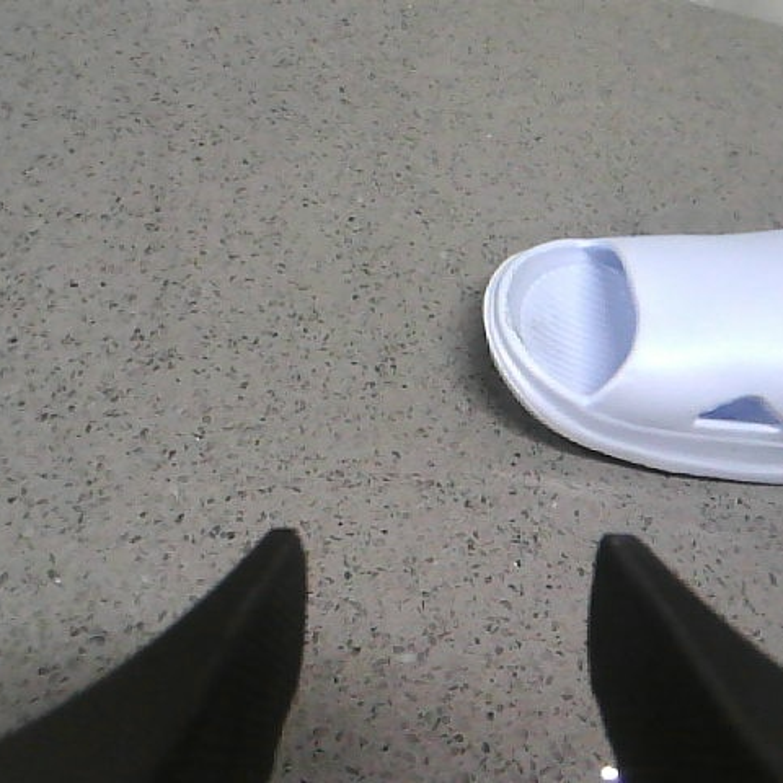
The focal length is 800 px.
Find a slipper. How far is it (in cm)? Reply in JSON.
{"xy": [725, 358], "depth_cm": 26.9}
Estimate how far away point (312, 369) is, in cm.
28.1
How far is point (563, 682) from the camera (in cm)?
23.5
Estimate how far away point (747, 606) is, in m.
0.266
